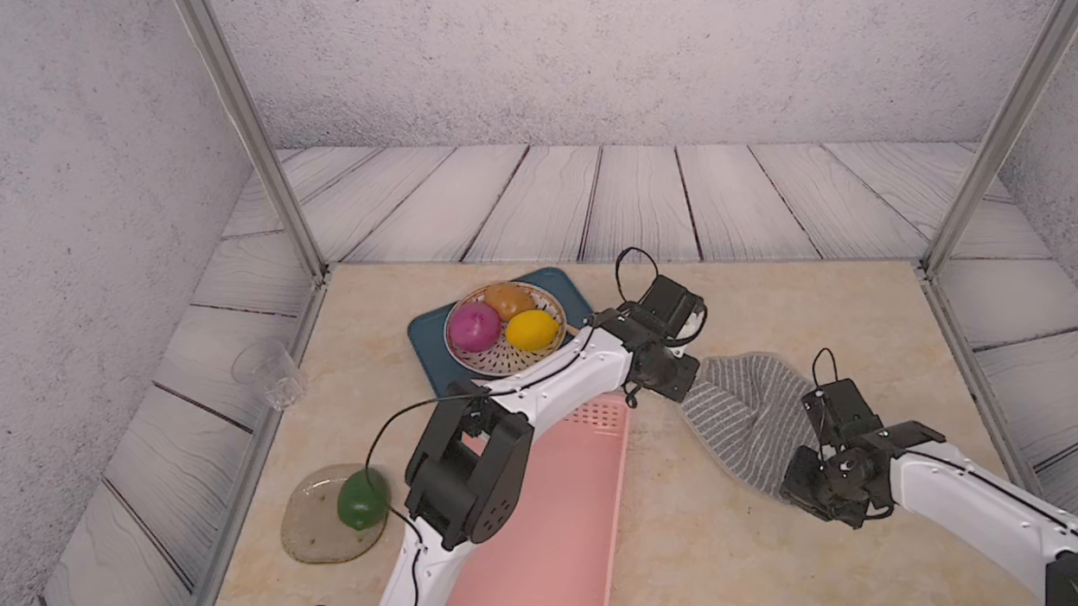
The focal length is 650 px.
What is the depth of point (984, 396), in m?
1.100
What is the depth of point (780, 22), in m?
0.933
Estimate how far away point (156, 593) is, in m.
0.826
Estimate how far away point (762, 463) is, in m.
0.935
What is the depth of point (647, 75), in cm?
99.1
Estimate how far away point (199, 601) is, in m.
0.892
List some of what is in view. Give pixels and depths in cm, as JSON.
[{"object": "clear plastic cup", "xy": [268, 366], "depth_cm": 104.8}, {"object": "yellow toy lemon", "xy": [534, 329], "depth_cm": 108.0}, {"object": "clear glass plate", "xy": [314, 529], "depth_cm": 89.5}, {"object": "green toy fruit", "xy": [363, 500], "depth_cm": 87.3}, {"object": "purple toy fruit", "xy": [473, 326], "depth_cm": 105.7}, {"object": "brown toy fruit", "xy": [509, 299], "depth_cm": 111.5}]
